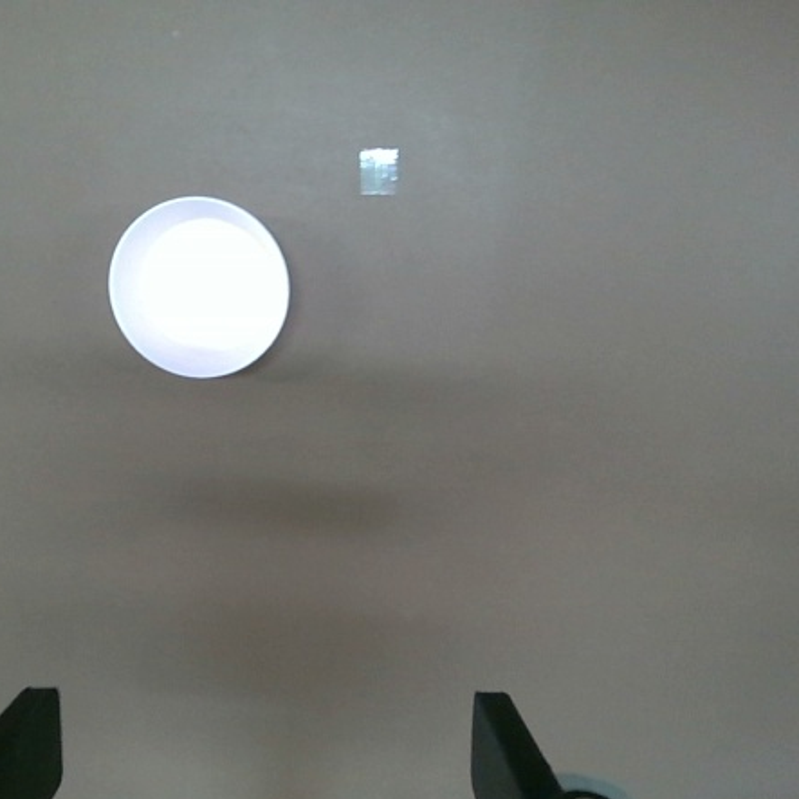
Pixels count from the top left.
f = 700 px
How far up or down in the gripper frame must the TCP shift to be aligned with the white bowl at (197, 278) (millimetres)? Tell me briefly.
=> It's 149 millimeters up in the gripper's frame.
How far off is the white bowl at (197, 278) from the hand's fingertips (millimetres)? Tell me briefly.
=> 395 millimeters away.
